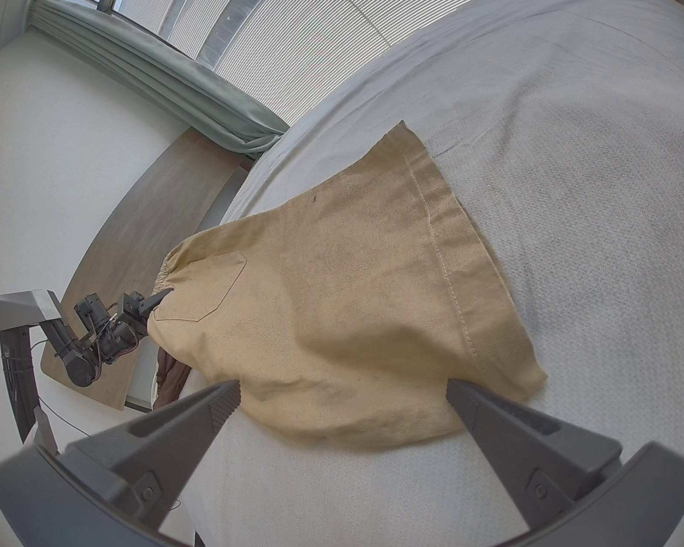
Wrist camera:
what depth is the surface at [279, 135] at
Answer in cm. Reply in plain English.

The camera sees the surface at [279, 135] at a depth of 114.9 centimetres.

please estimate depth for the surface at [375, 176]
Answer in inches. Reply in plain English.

The z-distance from the camera to the surface at [375, 176] is 7.8 inches.

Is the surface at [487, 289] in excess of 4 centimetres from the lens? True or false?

True

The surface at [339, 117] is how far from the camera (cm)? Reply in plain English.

From the lens, the surface at [339, 117] is about 44.6 centimetres away.

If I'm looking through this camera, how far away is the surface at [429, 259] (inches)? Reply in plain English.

Looking through the camera, the surface at [429, 259] is about 4.6 inches away.

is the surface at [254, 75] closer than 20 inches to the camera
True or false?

False

